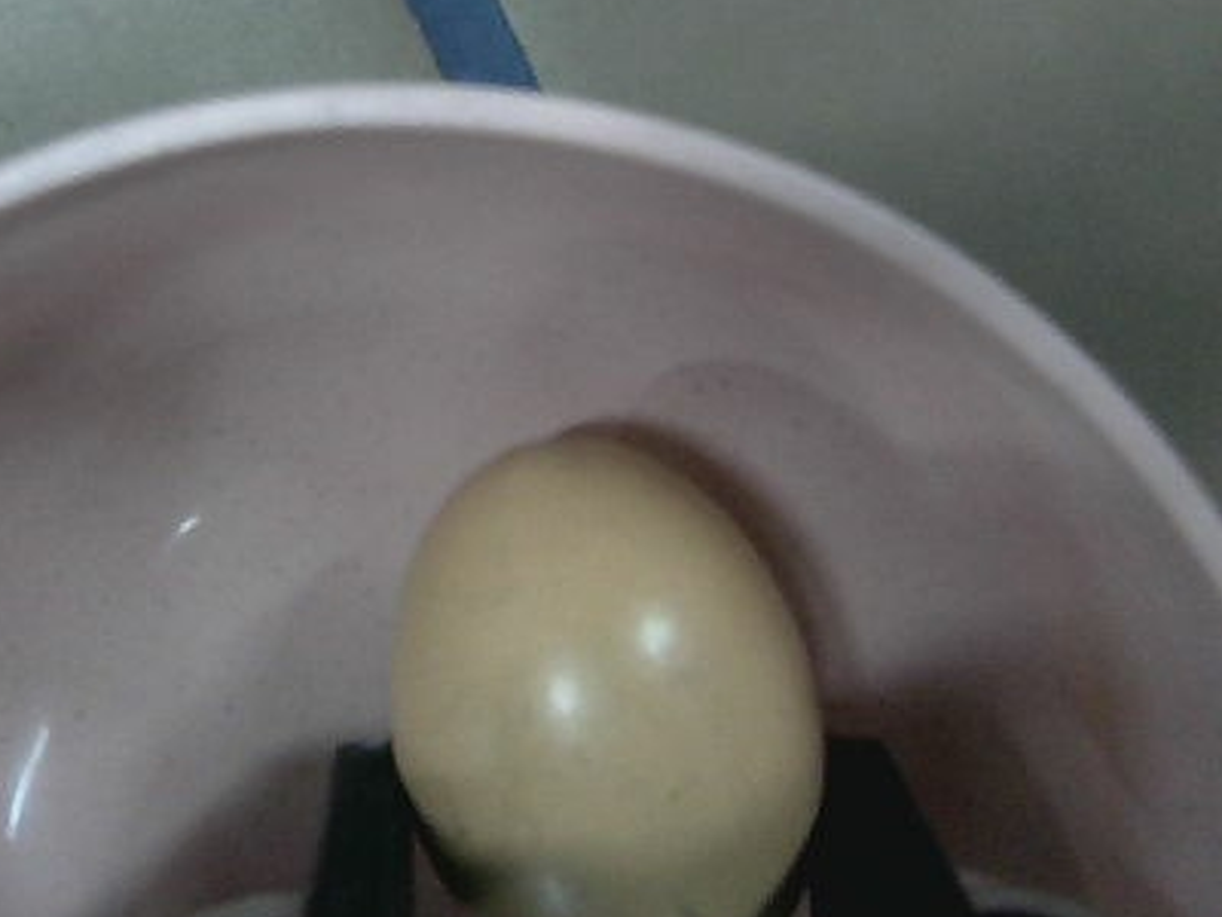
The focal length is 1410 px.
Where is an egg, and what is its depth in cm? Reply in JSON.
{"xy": [606, 716], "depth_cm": 13.9}
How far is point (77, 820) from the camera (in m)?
0.166
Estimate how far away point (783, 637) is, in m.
0.148
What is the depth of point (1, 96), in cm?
17.2
